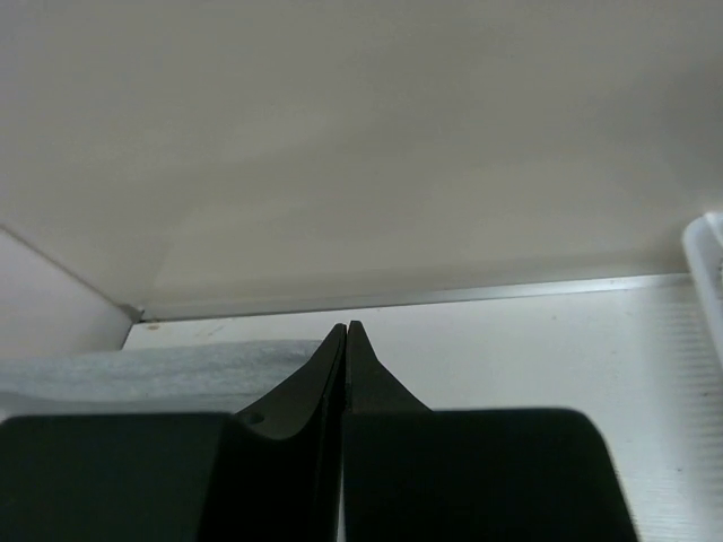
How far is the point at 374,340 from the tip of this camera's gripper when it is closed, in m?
0.522

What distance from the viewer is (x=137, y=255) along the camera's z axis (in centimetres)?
70.8

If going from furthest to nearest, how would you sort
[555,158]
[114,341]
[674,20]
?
[114,341] > [555,158] > [674,20]

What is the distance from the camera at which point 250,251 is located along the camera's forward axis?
0.654m

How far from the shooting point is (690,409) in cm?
48.0

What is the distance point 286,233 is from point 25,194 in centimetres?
36.8

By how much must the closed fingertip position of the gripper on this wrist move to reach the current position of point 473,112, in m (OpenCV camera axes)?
(0.109, -0.172, 0.267)

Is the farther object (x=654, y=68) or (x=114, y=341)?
(x=114, y=341)

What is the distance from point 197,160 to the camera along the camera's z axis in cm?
51.0

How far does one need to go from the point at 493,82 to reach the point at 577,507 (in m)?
0.416

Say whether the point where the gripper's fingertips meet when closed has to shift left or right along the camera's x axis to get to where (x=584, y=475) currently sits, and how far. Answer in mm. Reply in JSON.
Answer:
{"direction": "right", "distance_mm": 20}

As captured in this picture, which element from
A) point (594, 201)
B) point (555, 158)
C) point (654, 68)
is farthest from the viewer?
point (594, 201)

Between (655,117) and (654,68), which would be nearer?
(654,68)

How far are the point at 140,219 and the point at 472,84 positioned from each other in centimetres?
47.9

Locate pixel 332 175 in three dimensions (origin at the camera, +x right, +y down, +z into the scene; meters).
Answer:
(-0.035, -0.113, 0.506)

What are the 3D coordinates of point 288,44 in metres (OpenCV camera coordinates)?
(-0.065, -0.199, 0.381)

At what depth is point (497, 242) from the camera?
571mm

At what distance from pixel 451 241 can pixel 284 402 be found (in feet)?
1.706

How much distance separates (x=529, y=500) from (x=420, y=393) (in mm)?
585

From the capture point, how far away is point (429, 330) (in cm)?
64.3

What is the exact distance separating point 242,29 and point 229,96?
72 millimetres

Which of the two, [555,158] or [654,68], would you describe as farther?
[555,158]

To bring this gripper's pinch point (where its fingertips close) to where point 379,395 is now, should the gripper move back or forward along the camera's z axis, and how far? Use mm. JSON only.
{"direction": "back", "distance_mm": 62}

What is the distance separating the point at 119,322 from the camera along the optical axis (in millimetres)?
887

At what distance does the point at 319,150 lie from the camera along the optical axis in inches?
18.80

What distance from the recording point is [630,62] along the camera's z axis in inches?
14.17

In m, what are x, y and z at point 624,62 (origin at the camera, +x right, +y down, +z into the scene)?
(0.214, -0.174, 0.361)
